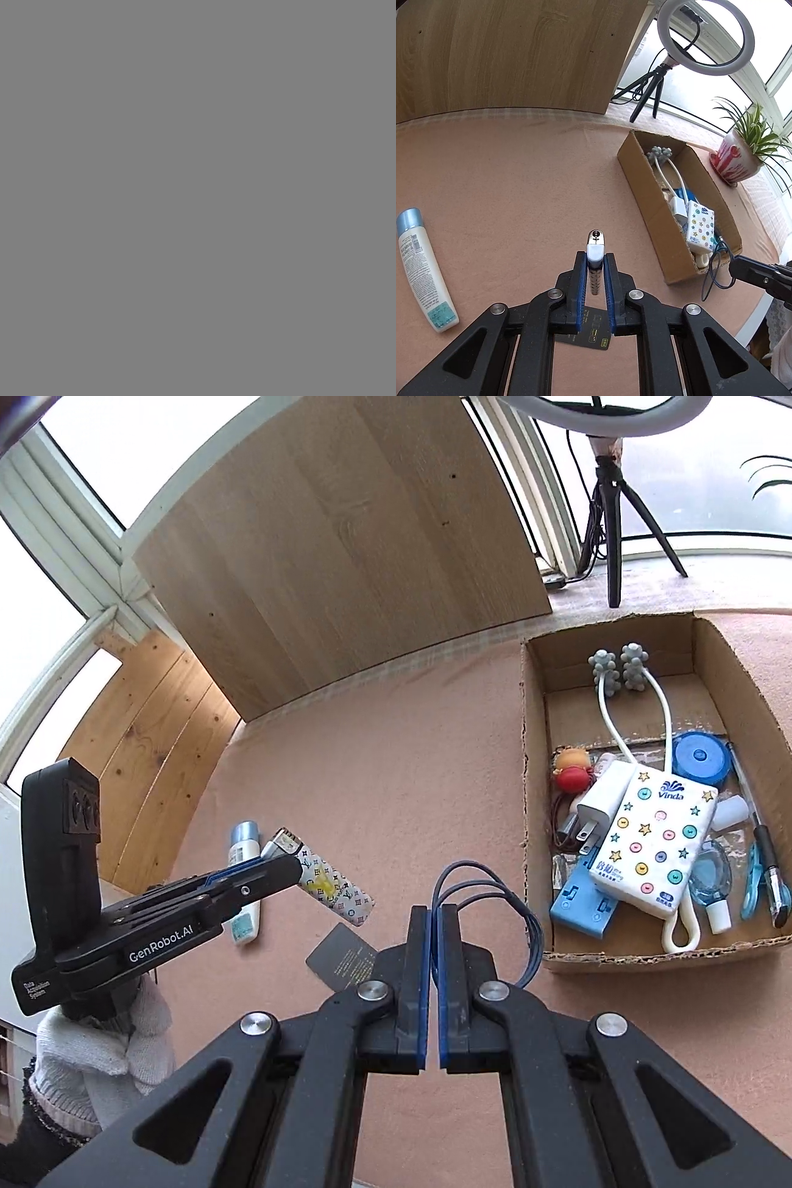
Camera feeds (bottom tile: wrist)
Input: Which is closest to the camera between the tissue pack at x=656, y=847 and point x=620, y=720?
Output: the tissue pack at x=656, y=847
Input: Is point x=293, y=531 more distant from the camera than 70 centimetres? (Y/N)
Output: N
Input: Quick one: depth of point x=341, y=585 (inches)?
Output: 17.6 inches
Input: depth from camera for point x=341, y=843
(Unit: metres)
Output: 0.354 metres
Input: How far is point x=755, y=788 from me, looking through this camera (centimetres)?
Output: 17.0 centimetres
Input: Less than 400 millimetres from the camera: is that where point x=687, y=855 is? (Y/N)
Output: Y
